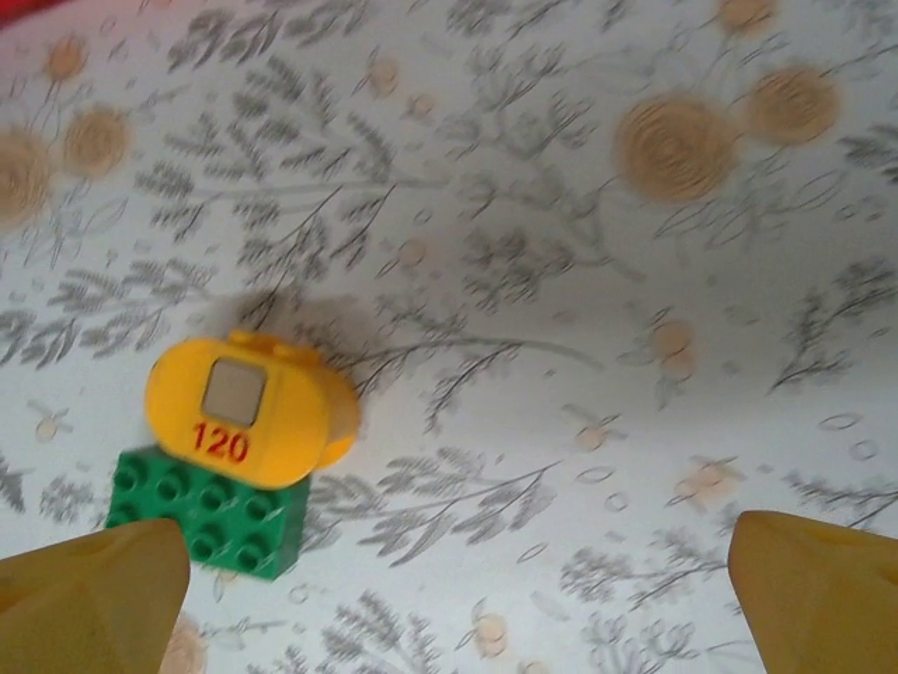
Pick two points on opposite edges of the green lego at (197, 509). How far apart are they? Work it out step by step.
True span ≈ 6.6 cm
Edges: (112, 492), (302, 530)
Span in pixels = √((302 - 112)² + (530 - 492)²) = 194 px
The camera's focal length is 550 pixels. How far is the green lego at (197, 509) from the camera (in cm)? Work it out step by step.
Distance from the camera = focal length × true span / span in pixels = 550 × 6.6 / 194 = 18.7 cm
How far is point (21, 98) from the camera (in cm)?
22.4
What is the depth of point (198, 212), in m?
0.210
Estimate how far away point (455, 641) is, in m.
0.186
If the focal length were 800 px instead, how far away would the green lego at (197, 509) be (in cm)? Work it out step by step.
Distance from the camera = focal length × true span / span in pixels = 800 × 6.6 / 194 = 27.2 cm
